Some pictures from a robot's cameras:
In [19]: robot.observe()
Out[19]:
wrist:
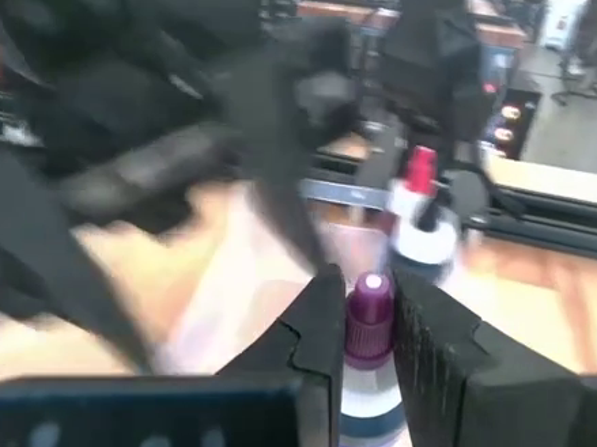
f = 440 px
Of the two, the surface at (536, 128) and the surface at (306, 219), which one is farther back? The surface at (536, 128).
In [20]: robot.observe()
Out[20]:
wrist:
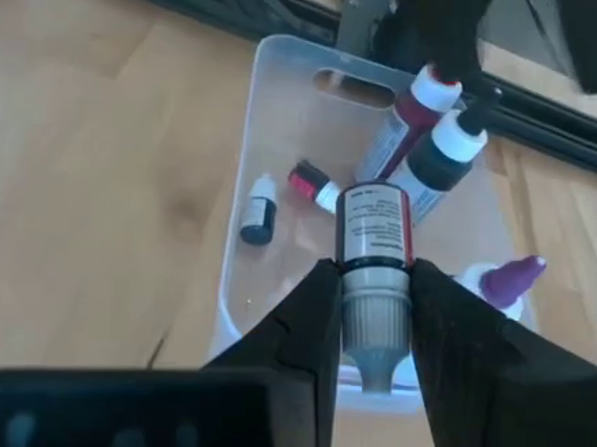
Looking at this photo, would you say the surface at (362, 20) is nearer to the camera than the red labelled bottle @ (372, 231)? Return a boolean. False
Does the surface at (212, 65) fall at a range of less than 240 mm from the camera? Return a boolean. False
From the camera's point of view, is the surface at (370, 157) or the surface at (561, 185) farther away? The surface at (561, 185).
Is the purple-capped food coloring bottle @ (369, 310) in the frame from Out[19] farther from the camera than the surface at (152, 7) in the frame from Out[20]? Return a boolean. False
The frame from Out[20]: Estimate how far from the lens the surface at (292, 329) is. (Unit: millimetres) 71 mm.
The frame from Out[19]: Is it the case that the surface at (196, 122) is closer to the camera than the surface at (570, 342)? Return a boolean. True
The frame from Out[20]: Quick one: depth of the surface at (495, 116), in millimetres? 405 mm.
